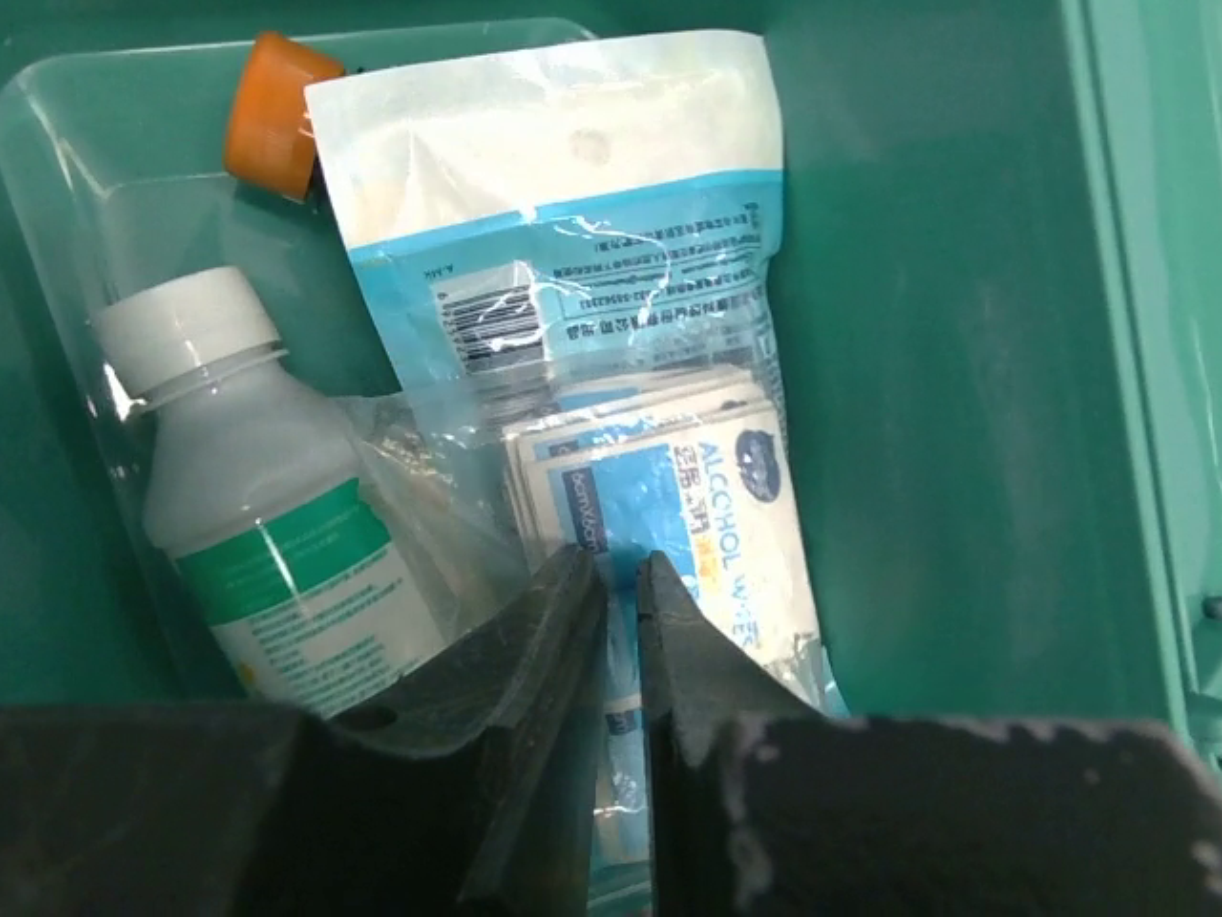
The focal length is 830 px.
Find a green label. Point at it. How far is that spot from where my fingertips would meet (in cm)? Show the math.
Where the fingertips would meet: pixel (618, 560), depth ≈ 14.9 cm
Green label: pixel (281, 558), depth ≈ 14.5 cm
Ahead = object depth − fingertip depth = 14.5 − 14.9 = -0.4 cm
Right of the fingertips ≈ -5.9 cm
Down from the fingertips ≈ 0.0 cm
Total distance = √(ahead² + right² + down²) = √((-0.4)² + (-5.9)² + 0.0²) = 5.9 cm
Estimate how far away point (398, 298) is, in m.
0.15
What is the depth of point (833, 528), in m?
0.20
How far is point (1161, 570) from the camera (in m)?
0.13
